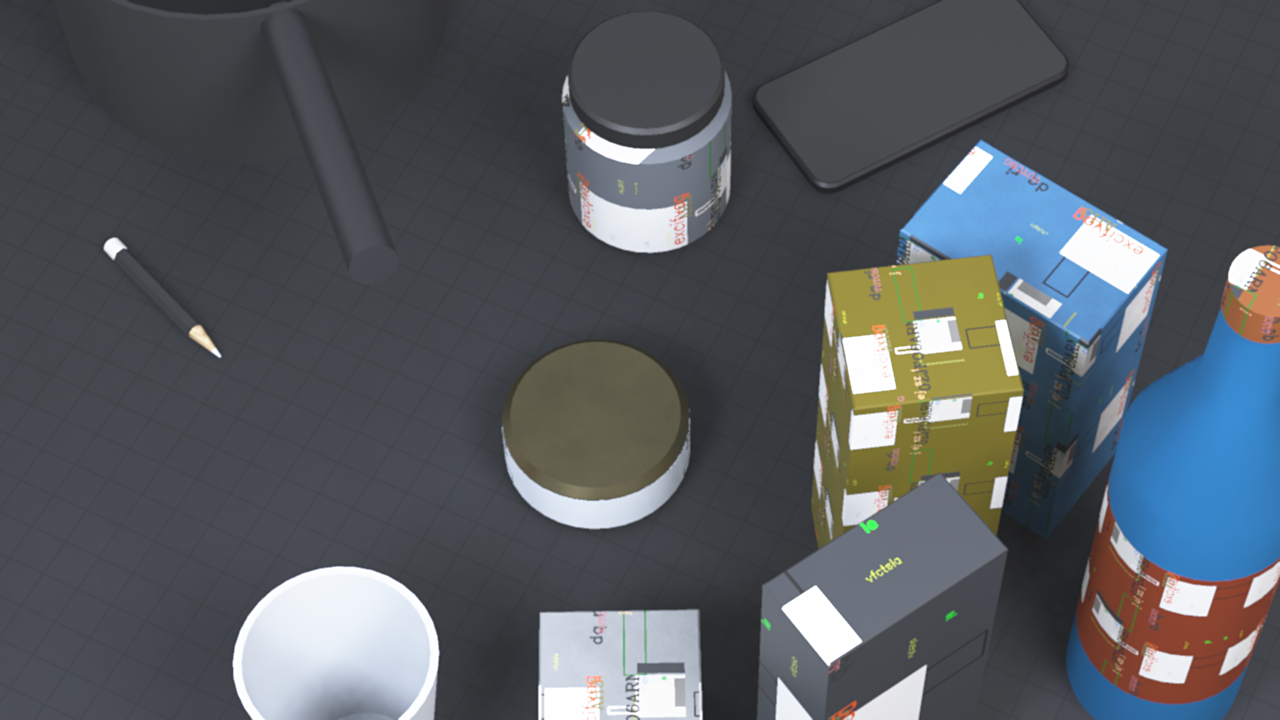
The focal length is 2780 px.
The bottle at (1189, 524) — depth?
1.04 m
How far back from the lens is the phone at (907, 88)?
1.38 m
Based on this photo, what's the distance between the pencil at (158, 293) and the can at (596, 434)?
0.23 m
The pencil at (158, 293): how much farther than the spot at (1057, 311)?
0.20 m
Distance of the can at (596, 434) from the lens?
1.25 m
